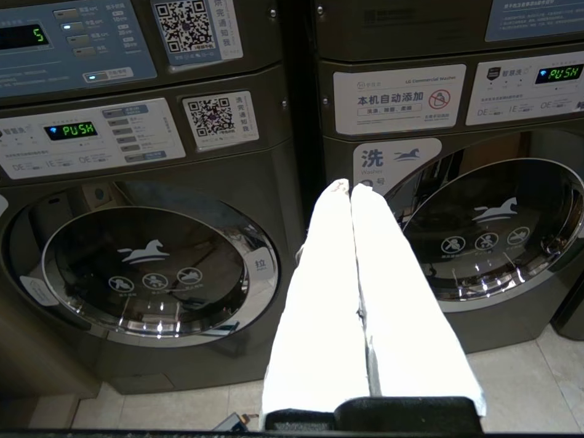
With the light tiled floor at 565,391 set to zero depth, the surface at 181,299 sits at -7.2 inches.
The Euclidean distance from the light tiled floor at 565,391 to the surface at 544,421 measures 4.7 inches.
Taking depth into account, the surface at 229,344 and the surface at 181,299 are 8.6 inches apart.
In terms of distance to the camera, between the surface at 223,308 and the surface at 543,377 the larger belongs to the surface at 543,377.
